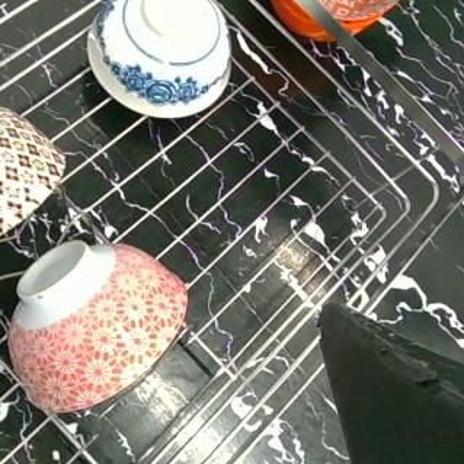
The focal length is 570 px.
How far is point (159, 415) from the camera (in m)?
0.412
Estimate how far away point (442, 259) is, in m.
0.495
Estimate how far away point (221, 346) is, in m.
0.435
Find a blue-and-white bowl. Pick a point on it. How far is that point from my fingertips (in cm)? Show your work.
Where the fingertips would meet: at (157, 313), depth ≈ 14.9 cm
Blue-and-white bowl: at (157, 37), depth ≈ 40.8 cm
Ahead = object depth - fingertip depth = 40.8 - 14.9 = 25.9 cm
Right of the fingertips ≈ -0.3 cm
Down from the fingertips ≈ -16.5 cm
Straight-line distance = √(ahead² + right² + down²) = √(25.9² + (-0.3)² + (-16.5)²) = 30.7 cm
